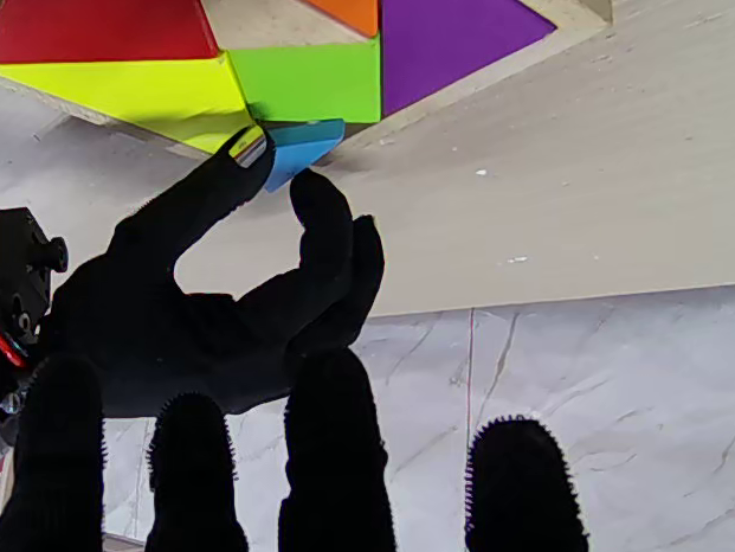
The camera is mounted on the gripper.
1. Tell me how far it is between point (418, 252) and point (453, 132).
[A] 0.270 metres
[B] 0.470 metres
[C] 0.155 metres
C
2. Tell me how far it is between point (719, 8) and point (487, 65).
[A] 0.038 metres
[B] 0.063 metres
B
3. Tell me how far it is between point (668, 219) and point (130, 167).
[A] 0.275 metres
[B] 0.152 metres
A
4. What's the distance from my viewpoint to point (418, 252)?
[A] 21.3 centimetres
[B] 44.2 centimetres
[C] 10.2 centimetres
B
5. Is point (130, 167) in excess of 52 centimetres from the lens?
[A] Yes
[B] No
B
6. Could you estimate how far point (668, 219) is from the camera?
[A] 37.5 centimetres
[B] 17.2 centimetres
A
